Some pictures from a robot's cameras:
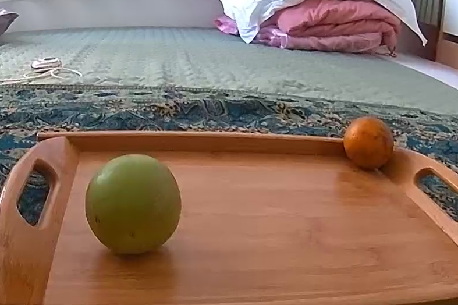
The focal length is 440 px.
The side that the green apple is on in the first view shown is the left.
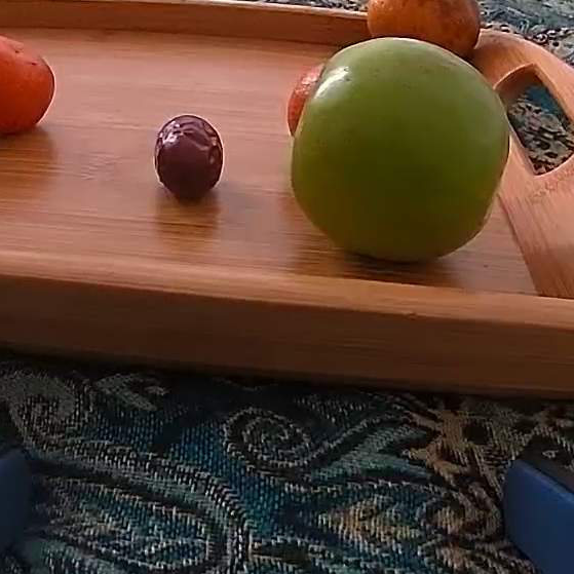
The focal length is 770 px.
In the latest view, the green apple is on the right.
